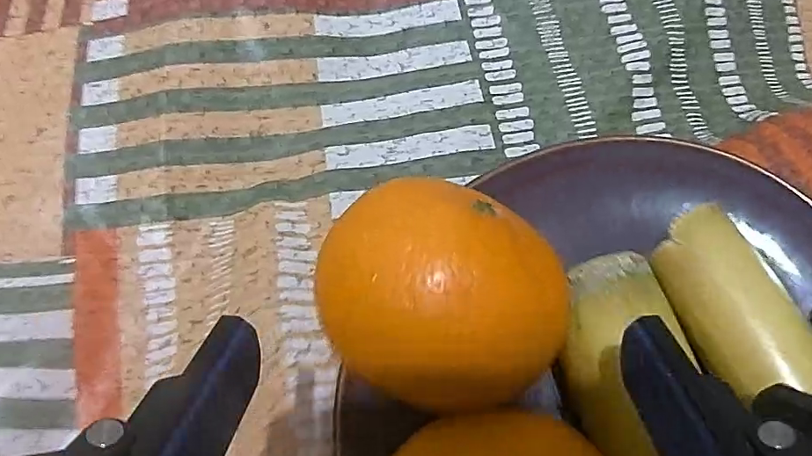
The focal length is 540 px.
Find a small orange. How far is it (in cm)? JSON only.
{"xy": [442, 300], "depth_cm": 11.7}
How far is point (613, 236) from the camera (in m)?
0.179
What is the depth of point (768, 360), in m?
0.127
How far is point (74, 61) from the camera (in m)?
0.215
